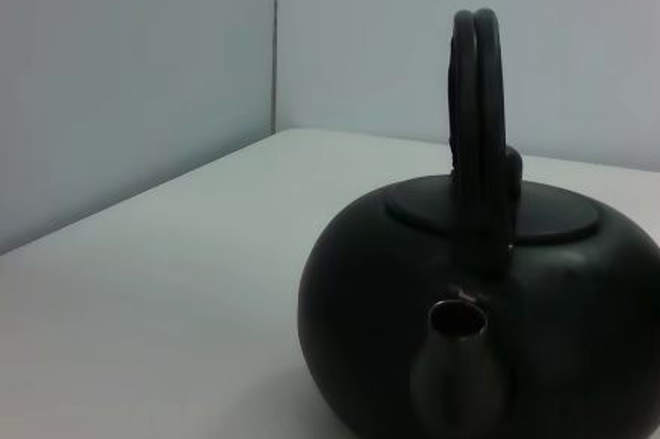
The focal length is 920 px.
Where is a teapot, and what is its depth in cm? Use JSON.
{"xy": [433, 356], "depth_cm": 24.9}
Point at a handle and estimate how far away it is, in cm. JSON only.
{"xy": [486, 179], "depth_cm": 28.7}
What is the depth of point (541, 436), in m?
0.283
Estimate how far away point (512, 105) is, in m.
0.735
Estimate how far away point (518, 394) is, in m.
0.278
